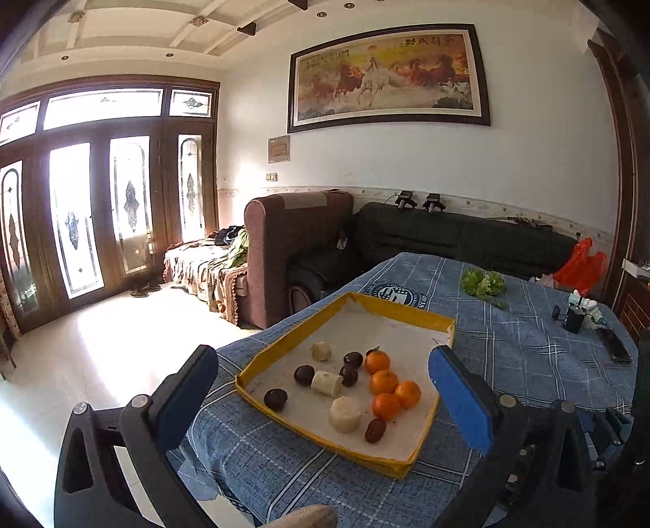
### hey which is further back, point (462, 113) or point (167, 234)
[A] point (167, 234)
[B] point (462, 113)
A

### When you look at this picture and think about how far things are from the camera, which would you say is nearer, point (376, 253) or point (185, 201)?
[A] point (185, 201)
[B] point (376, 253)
B

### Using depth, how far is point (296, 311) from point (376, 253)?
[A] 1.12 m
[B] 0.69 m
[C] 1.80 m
B

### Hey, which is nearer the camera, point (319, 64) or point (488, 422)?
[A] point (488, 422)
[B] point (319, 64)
A

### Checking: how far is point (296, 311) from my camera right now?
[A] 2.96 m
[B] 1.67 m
B

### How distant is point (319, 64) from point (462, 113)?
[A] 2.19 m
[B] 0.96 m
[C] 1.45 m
C

